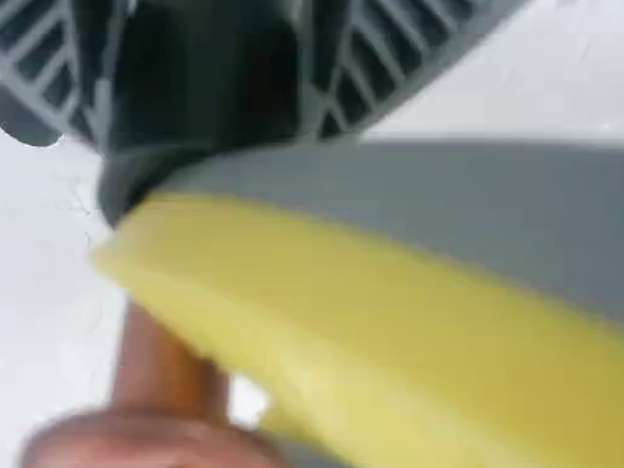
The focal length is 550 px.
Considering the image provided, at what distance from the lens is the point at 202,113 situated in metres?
0.11

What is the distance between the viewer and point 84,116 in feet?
0.40

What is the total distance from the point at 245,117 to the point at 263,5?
0.03 meters

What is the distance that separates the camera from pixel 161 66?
0.11m

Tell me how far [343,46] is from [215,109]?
2.7 centimetres

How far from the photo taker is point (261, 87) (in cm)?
11.4

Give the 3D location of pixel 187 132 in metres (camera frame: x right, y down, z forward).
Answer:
(-0.024, -0.019, 0.106)

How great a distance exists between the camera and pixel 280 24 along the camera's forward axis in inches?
4.66

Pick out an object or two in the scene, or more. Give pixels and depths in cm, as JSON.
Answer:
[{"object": "black sleeve", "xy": [209, 60], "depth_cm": 11.1}]

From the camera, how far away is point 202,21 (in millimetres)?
112

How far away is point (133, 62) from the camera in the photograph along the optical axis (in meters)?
0.12

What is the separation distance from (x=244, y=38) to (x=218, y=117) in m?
0.02

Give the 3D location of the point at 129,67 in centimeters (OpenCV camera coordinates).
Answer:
(-3.8, -3.4, 11.6)

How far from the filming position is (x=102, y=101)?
119 millimetres
